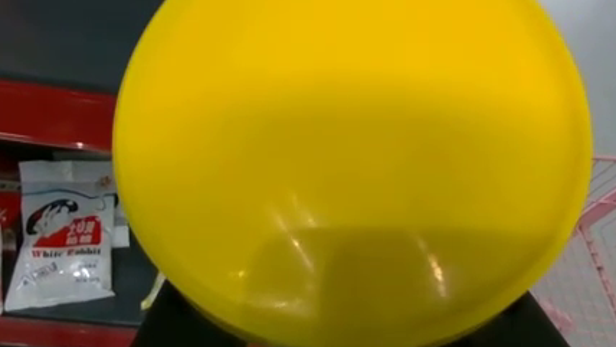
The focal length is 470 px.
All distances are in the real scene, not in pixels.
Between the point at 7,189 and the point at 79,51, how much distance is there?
462 millimetres

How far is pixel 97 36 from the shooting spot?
1.146ft

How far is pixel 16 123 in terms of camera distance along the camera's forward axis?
1.007 ft

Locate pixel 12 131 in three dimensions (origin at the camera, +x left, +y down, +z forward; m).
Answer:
(0.199, -0.028, 0.307)

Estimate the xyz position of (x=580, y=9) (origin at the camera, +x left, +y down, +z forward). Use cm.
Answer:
(-156.0, -93.9, 278.4)

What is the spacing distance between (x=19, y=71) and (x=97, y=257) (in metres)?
0.401

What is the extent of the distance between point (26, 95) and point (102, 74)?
51 mm

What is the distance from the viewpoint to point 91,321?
0.621 meters

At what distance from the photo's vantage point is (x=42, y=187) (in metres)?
0.675

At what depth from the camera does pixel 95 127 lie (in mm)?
313

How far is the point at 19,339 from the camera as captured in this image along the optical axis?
0.616 m

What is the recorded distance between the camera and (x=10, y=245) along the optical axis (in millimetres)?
638

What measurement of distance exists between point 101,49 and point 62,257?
40.9cm

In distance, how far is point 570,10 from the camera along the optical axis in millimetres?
2756

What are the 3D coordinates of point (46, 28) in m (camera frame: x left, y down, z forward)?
(0.196, -0.109, 0.347)

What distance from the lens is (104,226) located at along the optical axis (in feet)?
2.181

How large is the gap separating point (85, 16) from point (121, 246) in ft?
1.321

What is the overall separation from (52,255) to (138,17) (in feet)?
1.361
